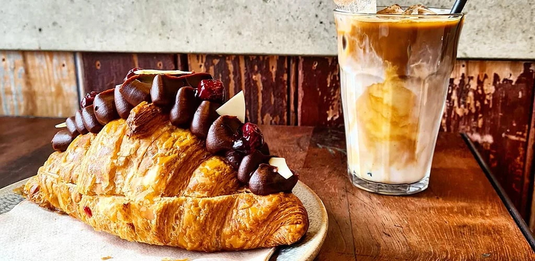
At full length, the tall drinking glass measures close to 13.5 centimetres.
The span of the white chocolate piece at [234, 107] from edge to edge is 1.8 centimetres.
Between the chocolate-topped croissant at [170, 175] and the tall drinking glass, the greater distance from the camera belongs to the tall drinking glass.
